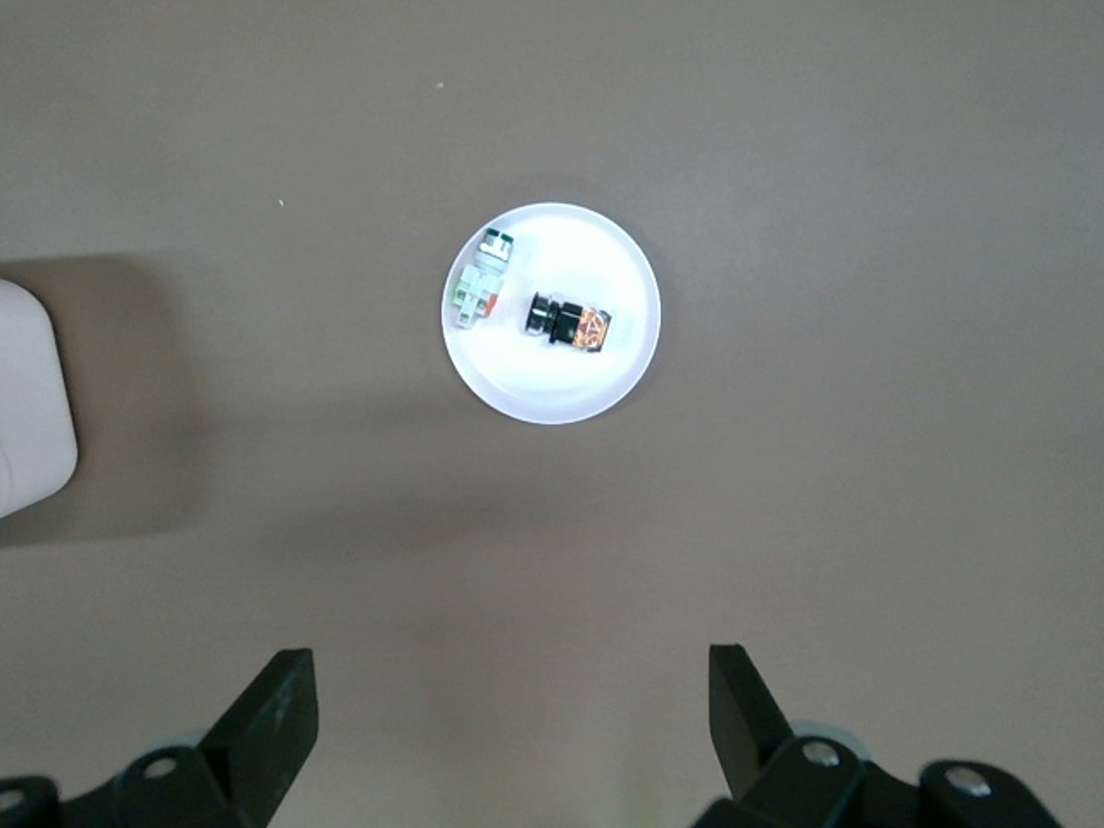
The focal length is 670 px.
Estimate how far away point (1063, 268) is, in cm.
56.5
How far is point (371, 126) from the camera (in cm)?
56.1
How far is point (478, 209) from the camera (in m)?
0.570
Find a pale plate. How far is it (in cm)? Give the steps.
Pixel: (573, 254)
Opposite edges: (551, 204), (551, 423)
Apparent size = 423 - 204 = 219 px
Real size ~ 18.6 cm
Depth = focal length * real size / apparent size = 670 * 18.6 / 219 = 56.9 cm
